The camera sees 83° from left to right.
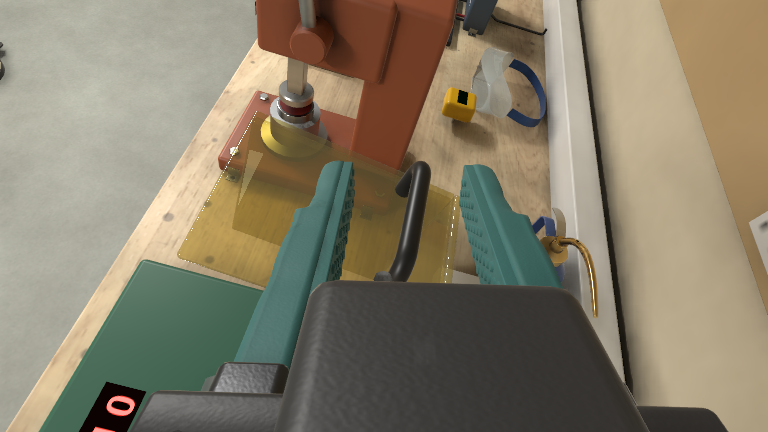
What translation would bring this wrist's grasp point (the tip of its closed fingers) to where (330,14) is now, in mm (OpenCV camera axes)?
(-65, -199, 289)

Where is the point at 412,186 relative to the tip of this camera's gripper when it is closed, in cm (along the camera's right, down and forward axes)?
(0.6, -0.2, 5.7)

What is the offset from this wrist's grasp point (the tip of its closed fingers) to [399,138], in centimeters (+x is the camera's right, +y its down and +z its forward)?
(1.2, -9.3, 42.7)

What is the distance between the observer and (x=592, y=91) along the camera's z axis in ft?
2.852

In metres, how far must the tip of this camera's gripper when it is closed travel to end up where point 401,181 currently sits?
0.086

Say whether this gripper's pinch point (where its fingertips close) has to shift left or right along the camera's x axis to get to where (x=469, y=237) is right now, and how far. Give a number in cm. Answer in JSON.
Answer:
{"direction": "right", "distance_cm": 1.9}

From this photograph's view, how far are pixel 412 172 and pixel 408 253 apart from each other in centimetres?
5.7

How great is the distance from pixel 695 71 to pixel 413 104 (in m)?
0.372

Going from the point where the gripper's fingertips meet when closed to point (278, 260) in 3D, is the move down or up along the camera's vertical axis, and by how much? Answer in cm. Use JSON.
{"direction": "down", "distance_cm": 2.4}

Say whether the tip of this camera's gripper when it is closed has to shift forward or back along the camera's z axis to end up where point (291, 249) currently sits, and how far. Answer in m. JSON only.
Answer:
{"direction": "back", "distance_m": 0.056}

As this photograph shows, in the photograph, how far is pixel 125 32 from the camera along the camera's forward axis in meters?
2.041

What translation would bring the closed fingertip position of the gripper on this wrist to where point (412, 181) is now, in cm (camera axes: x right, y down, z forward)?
(0.6, -0.5, 5.9)

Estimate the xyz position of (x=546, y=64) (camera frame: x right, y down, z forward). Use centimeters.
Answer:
(36.2, -33.7, 97.1)

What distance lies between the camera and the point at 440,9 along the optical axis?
45.7cm

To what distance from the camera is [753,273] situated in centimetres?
40.8

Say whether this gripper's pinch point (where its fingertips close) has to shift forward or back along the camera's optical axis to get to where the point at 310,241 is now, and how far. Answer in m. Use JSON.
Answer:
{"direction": "back", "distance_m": 0.054}

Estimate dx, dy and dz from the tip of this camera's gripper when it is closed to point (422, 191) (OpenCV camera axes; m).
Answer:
(0.011, 0.000, 0.053)

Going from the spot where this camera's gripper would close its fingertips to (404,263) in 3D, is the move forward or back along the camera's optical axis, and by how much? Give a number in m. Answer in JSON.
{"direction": "forward", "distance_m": 0.031}

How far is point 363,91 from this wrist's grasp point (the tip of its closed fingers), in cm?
40.5

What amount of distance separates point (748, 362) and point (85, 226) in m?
1.743
